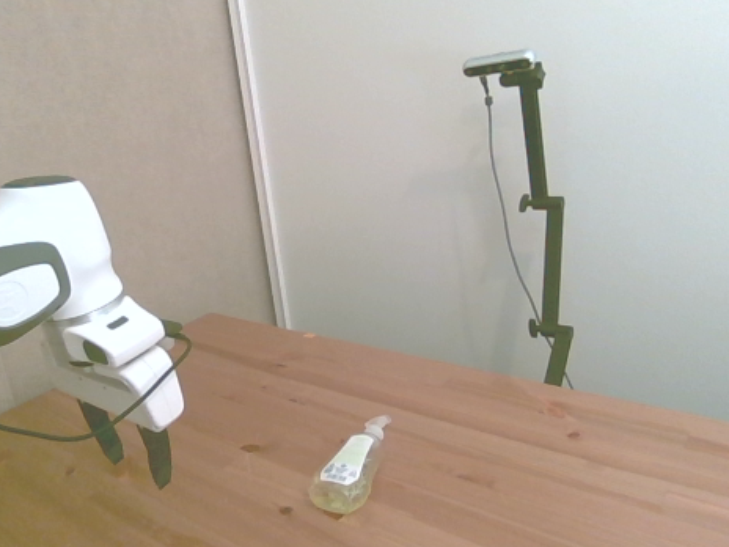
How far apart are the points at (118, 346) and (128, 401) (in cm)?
7.5
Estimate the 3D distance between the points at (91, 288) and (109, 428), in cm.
20.9
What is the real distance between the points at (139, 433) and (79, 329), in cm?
13.4
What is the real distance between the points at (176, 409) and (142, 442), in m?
0.073
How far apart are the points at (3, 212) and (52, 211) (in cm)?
4.0
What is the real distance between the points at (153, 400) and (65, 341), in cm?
10.4
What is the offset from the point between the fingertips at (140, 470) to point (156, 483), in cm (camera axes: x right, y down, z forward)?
2.7, -0.1, -4.0
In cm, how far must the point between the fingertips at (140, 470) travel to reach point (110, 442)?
4.9
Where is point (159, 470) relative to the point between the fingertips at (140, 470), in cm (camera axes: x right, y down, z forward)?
3.2, -1.6, -4.4
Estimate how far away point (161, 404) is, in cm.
60.0
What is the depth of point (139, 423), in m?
0.640
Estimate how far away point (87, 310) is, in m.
0.599
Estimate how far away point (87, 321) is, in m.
0.601
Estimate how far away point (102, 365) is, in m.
0.602
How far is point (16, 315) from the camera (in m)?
0.527
